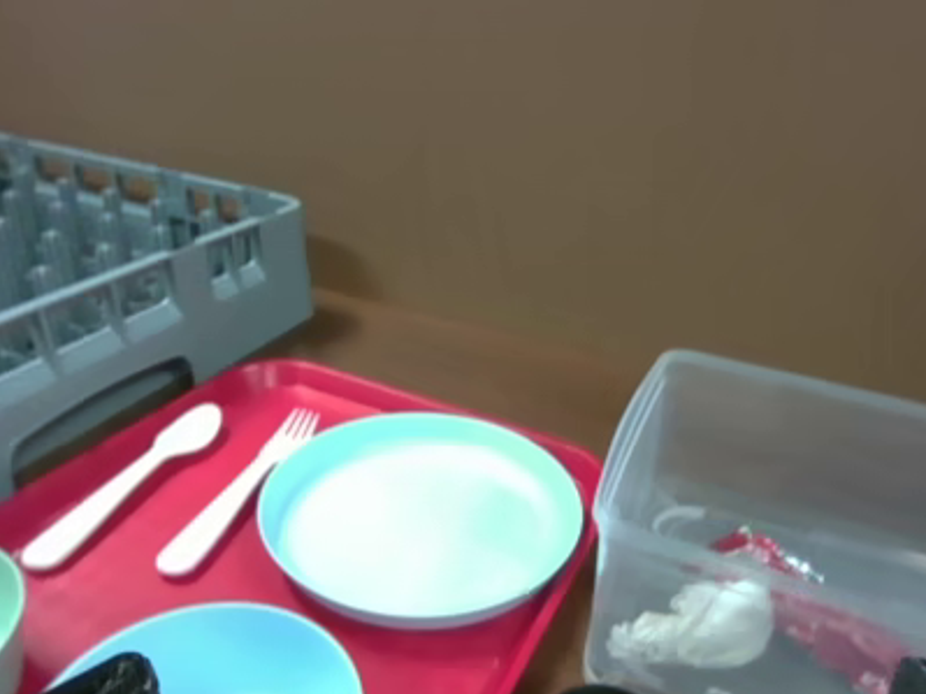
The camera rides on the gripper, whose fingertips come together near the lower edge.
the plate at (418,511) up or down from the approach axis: down
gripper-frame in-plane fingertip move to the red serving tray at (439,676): 0.040 m to the left and 0.187 m down
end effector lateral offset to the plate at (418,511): 0.064 m to the left
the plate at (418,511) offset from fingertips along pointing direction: 0.314 m
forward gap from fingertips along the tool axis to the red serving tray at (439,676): 0.198 m
